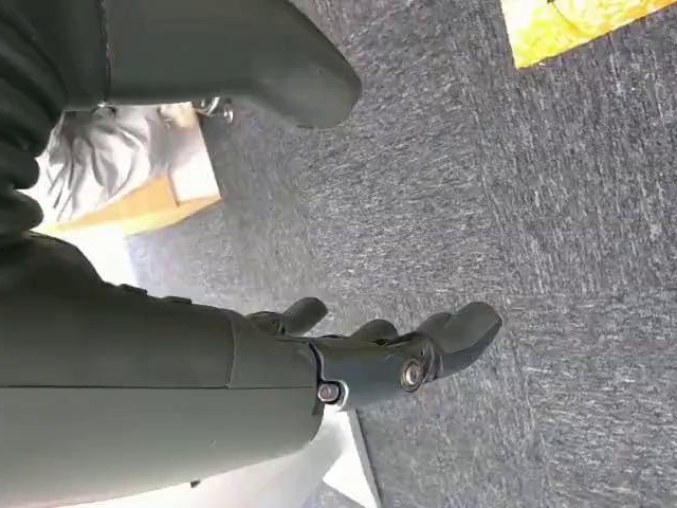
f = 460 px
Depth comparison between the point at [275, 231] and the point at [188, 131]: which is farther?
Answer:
point at [188, 131]
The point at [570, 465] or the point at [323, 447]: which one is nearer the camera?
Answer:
point at [570, 465]
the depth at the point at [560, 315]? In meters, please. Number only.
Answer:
0.637
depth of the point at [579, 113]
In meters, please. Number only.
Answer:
0.544
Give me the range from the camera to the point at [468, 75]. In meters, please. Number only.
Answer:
0.648
